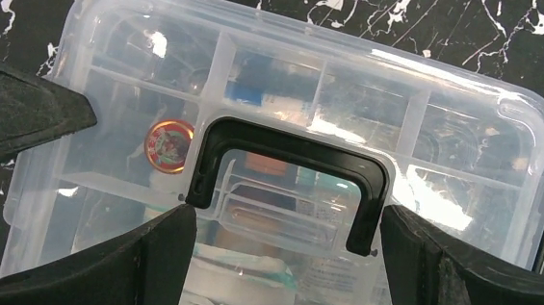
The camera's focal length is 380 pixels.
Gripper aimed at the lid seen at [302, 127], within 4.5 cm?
yes
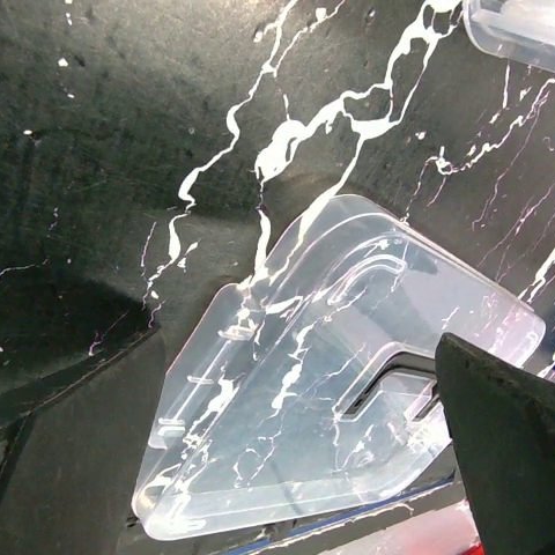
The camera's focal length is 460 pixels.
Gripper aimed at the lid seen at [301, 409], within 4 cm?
no
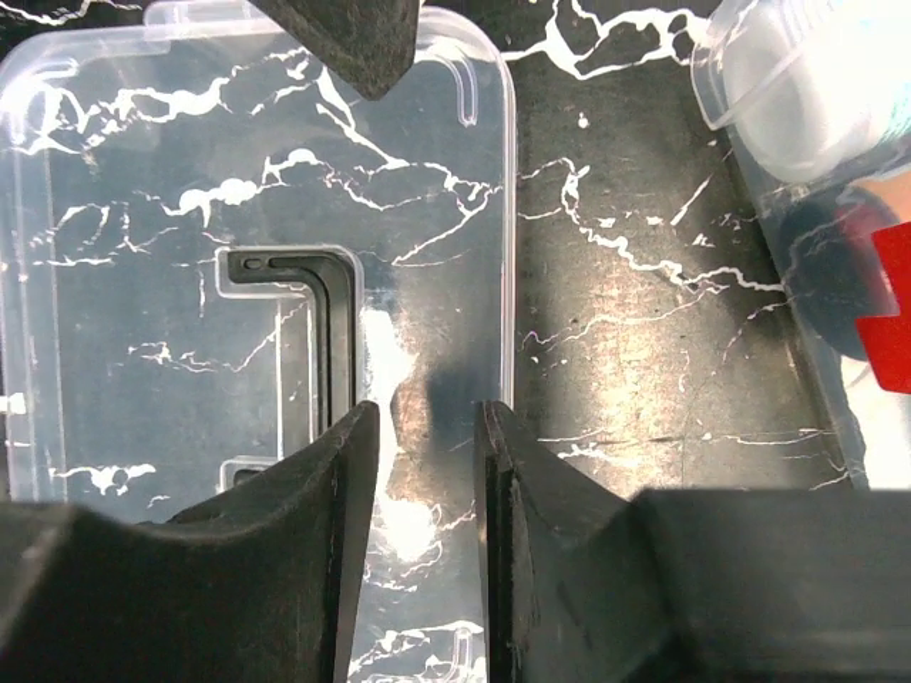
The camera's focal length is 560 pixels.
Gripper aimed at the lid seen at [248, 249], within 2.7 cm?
no
